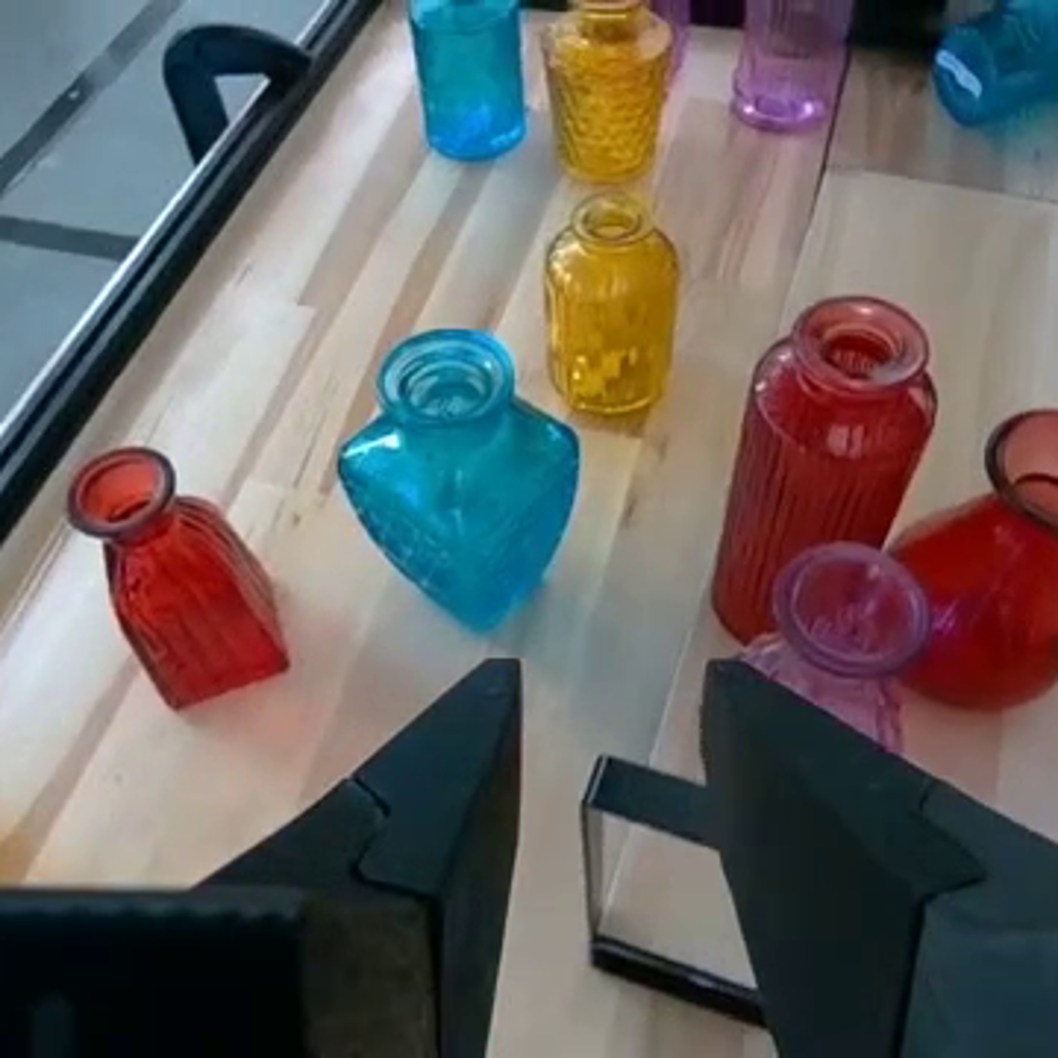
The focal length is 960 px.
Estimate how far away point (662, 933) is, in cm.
29.1
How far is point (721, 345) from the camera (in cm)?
49.1
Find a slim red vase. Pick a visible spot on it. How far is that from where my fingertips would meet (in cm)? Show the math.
Where the fingertips would meet: pixel (626, 703), depth: about 11.0 cm
Slim red vase: pixel (189, 583), depth: about 34.3 cm
Ahead = object depth - fingertip depth = 34.3 - 11.0 = 23.3 cm
Right of the fingertips: about -13.6 cm
Down from the fingertips: about -0.2 cm
Distance = sqrt(ahead^2 + right^2 + down^2) = sqrt(23.3^2 + (-13.6)^2 + (-0.2)^2) = 27.0 cm
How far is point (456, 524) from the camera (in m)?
0.331
